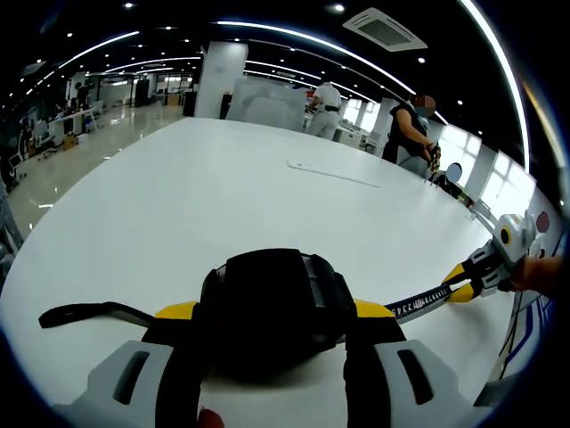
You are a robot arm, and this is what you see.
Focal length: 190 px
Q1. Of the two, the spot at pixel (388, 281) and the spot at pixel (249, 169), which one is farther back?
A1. spot at pixel (249, 169)

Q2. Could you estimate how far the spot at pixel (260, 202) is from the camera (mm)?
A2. 281

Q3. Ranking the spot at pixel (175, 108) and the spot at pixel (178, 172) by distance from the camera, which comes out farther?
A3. spot at pixel (175, 108)

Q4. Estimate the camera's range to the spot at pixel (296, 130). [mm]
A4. 1020

